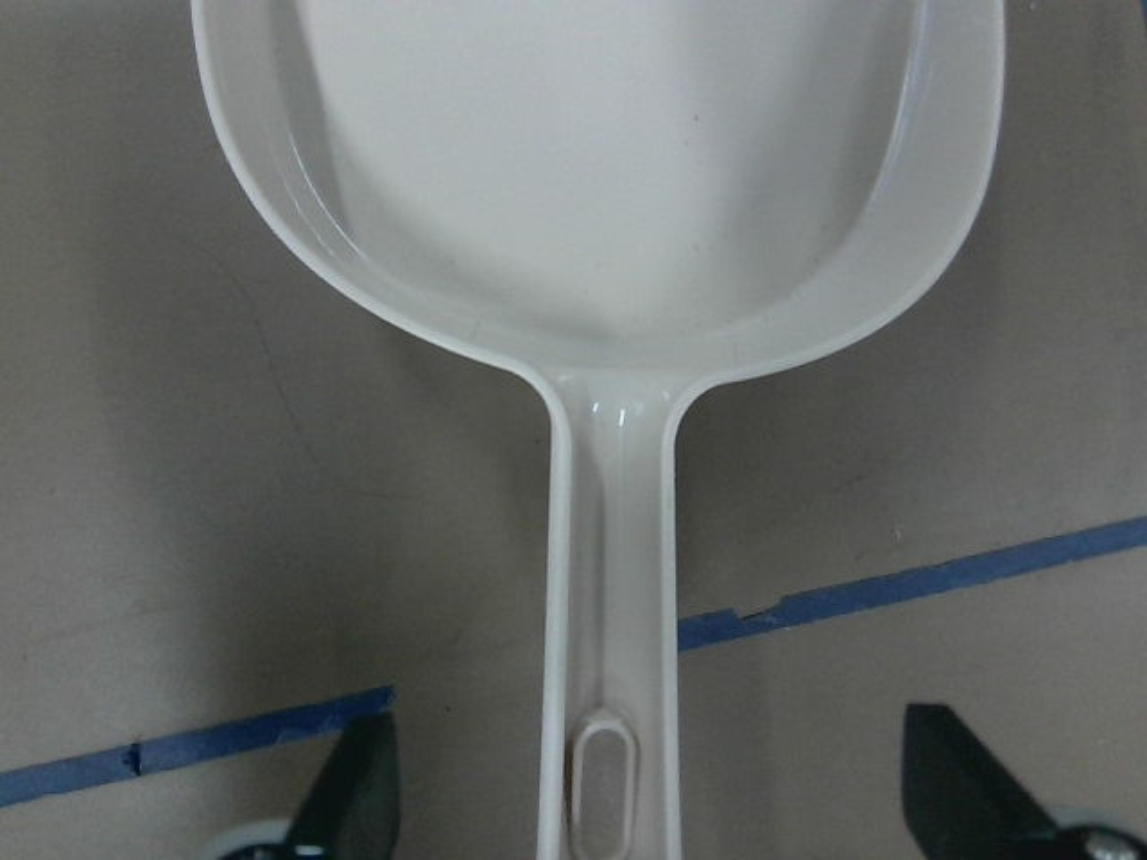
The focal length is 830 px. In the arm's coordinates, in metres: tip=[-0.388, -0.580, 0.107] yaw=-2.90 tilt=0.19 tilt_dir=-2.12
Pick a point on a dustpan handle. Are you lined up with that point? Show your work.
Dustpan handle: at (610, 592)
Going straight down, the gripper lands at: (614, 683)
Offset right in the image: about 0.000 m
Offset up in the image: about 0.021 m
Image right, in the arm's axes = (cos(yaw), sin(yaw)) = (cos(-2.90), sin(-2.90)) = (-0.971, -0.239)
Image up, in the arm's axes = (-sin(yaw), cos(yaw)) = (0.239, -0.971)
Move = offset right * image right + offset up * image up = 0.000 * (-0.971, -0.239) + 0.021 * (0.239, -0.971) = (0.005, -0.020) m
Goal = tip + move = (-0.388, -0.580) + (0.005, -0.020) = (-0.383, -0.600) m
Distance to move = sqrt(0.005^2 + (-0.020)^2) = 0.021 m
Lined up (within 0.02 m)? 0.021 >= 0.02, so no
